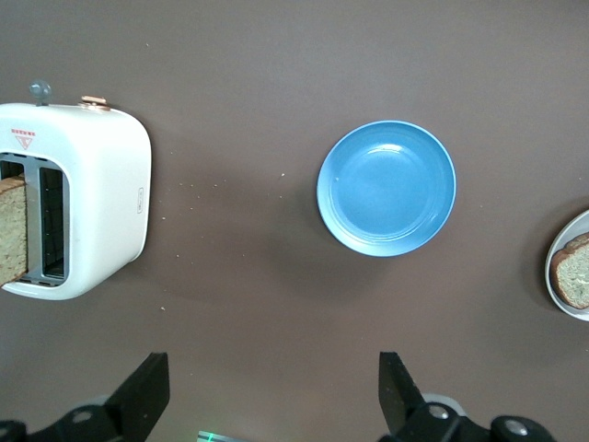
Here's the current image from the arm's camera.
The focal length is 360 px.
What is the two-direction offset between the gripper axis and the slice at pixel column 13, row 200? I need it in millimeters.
In the gripper's frame, pointing the fingers straight at the slice at pixel column 13, row 200 calls for a shift of 289 mm left and 70 mm up.
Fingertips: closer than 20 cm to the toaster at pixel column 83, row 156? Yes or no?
no
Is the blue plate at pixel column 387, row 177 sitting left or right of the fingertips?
From what I can see, right.
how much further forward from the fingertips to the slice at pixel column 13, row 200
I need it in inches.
Still 8.4 in.
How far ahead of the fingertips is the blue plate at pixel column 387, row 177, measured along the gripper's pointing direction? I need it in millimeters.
Approximately 373 mm.
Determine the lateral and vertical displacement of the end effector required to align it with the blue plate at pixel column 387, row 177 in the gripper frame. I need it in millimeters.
Move 143 mm right and 100 mm up.
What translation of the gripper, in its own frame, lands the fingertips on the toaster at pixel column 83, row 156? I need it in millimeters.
It's 217 mm left, 116 mm up and 220 mm forward.
